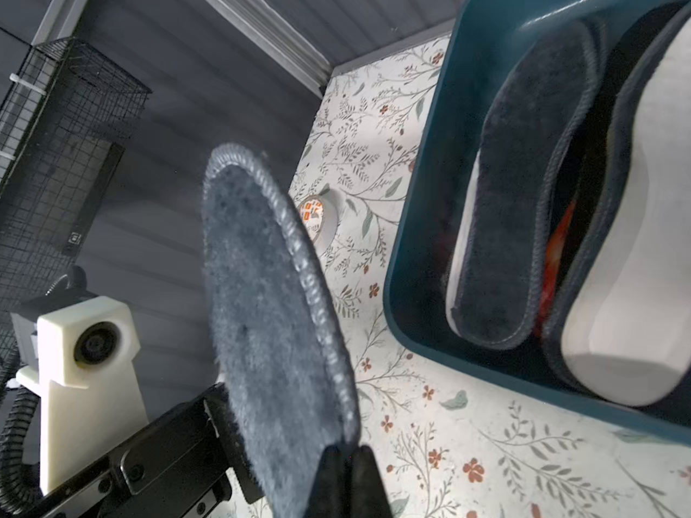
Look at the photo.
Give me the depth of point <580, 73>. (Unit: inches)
10.9 in.
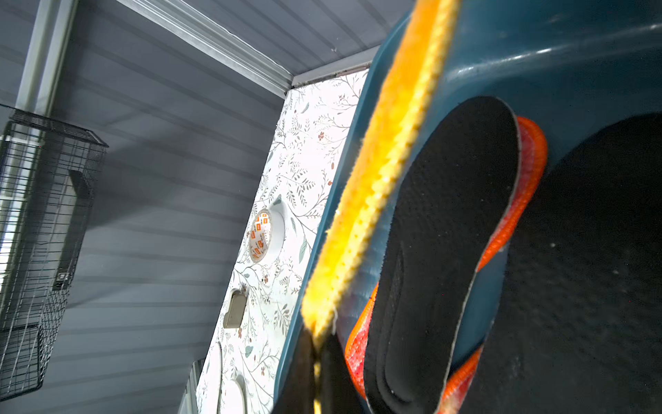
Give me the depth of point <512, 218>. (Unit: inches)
5.4 in.
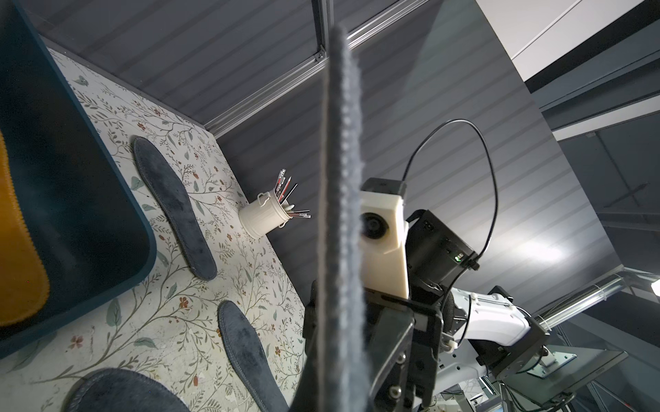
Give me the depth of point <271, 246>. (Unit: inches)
28.3 in.
